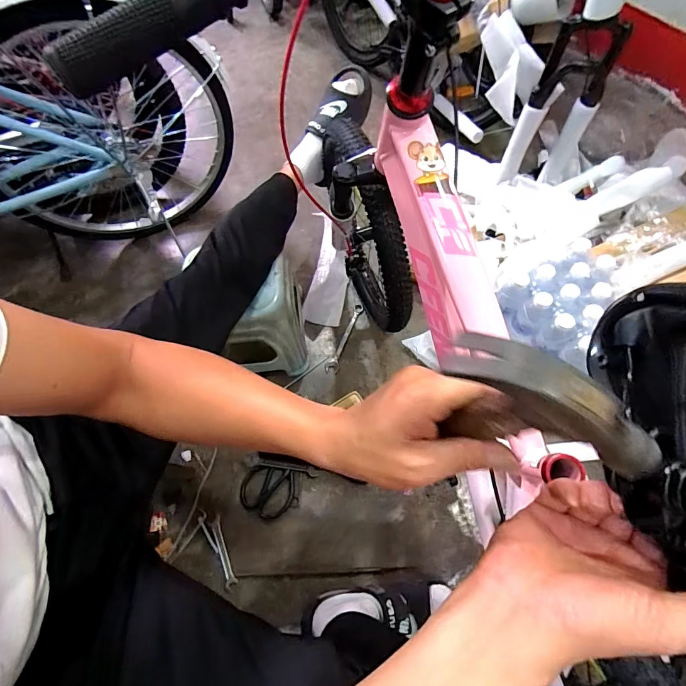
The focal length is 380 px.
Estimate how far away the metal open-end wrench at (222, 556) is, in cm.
76.3
